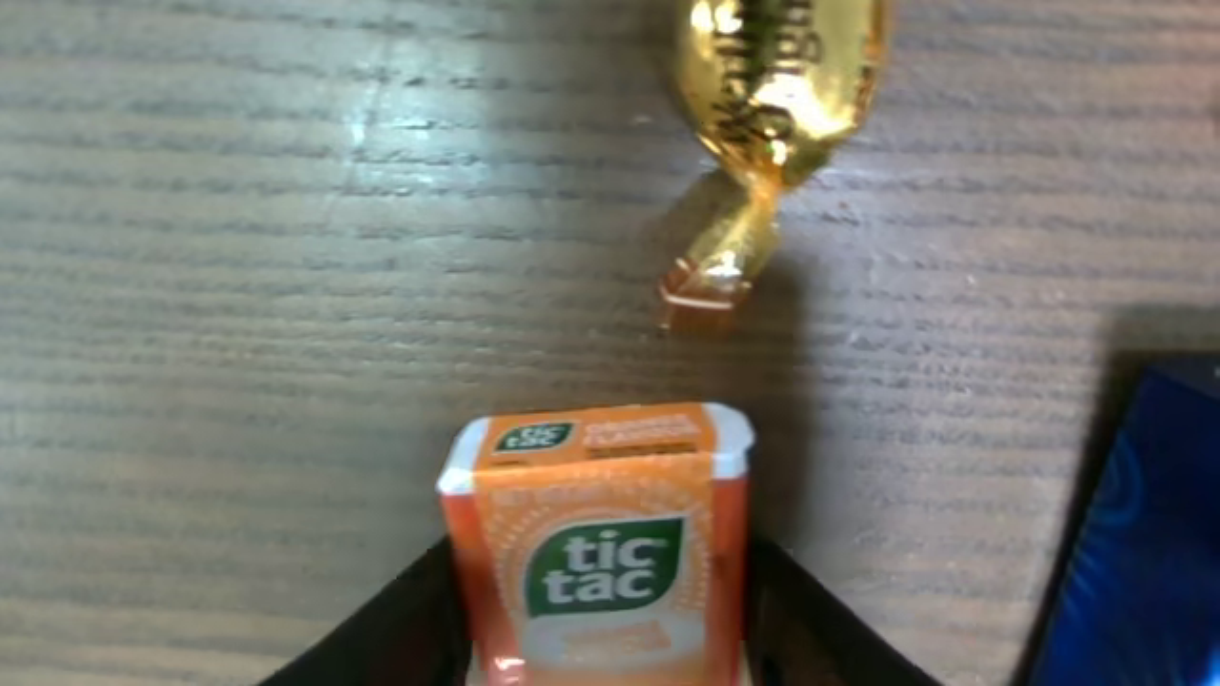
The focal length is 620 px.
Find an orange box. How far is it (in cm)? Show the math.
Position in the image: (595, 494)
Endpoints: (454, 544), (744, 544)
Size in pixels = 744 - 454 = 290 px
Actual size ≈ 3.6 cm
Distance = focal length × actual size / size in pixels = 620 × 3.6 / 290 = 7.7 cm
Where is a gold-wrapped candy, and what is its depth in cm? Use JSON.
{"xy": [776, 58], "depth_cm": 6.4}
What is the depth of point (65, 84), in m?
0.07
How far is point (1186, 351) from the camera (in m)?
0.08
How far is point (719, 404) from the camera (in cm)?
8.6
